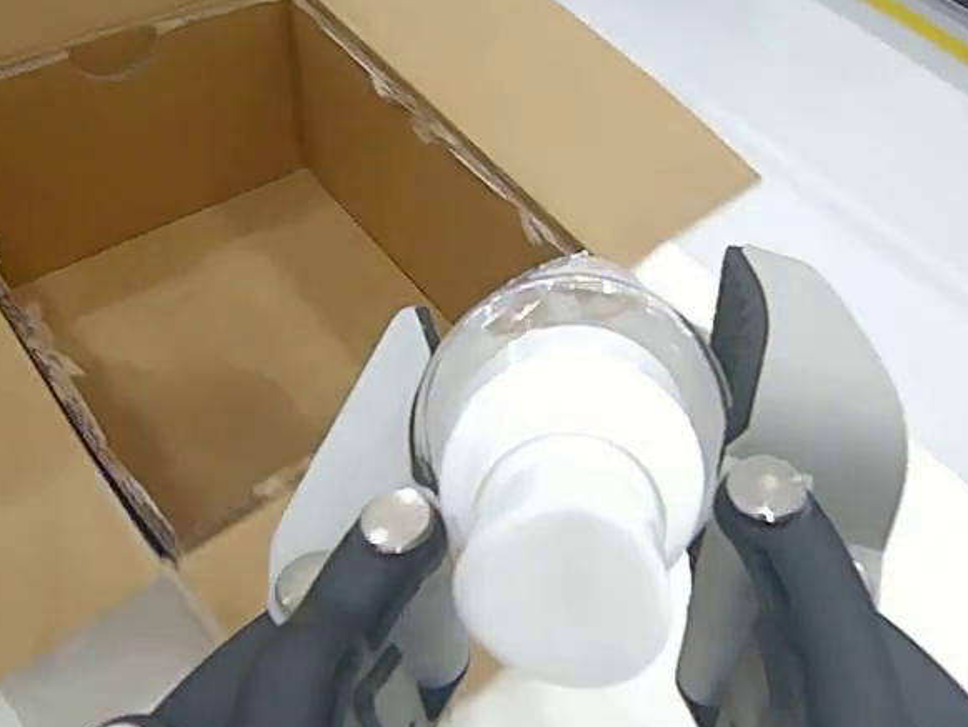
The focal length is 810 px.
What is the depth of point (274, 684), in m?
0.072
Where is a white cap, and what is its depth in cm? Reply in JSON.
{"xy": [572, 461], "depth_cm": 7.9}
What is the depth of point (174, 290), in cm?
53.4
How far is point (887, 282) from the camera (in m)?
1.602
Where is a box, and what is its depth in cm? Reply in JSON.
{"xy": [9, 344], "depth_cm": 32.2}
